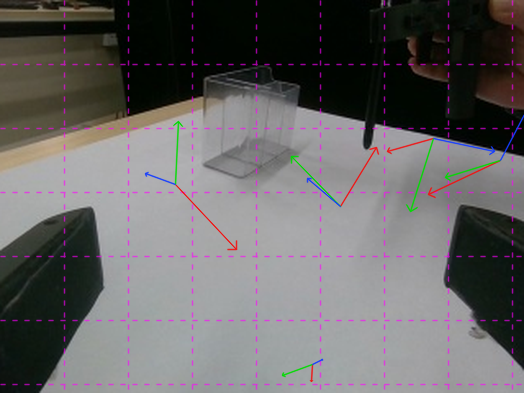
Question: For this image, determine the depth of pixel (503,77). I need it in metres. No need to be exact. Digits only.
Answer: 0.34

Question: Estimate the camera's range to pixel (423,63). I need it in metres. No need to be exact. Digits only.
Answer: 0.33

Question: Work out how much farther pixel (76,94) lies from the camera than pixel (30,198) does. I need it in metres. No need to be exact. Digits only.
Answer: 1.26

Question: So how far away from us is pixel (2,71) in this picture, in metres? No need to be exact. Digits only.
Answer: 1.27

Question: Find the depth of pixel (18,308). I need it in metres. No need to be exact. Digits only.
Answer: 0.06

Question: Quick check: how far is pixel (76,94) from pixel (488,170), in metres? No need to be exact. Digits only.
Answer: 1.65

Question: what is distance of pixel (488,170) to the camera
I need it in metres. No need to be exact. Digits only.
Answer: 0.50

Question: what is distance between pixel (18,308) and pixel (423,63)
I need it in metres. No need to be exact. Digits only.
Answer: 0.36

